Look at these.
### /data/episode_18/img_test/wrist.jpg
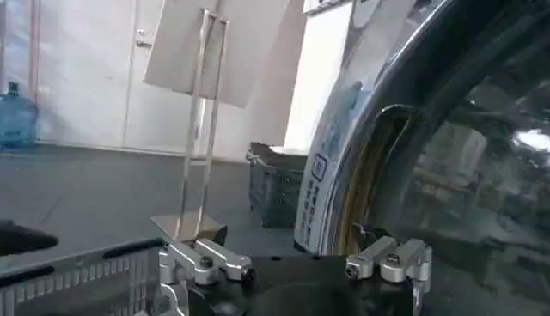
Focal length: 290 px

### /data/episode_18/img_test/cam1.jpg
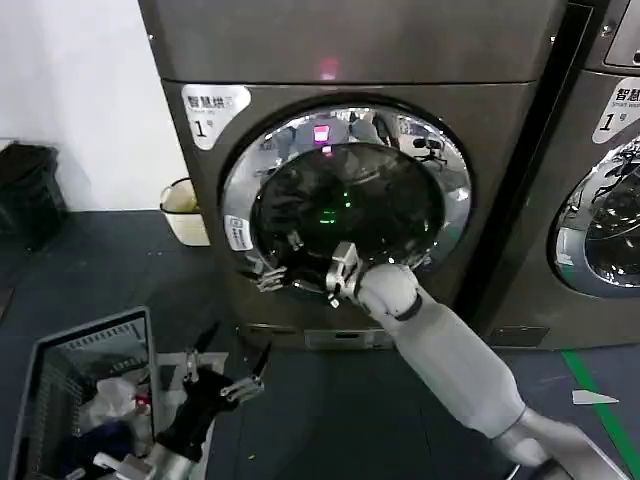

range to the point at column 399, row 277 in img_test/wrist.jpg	13.0 cm
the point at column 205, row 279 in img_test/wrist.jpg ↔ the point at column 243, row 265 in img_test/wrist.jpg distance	1.7 cm
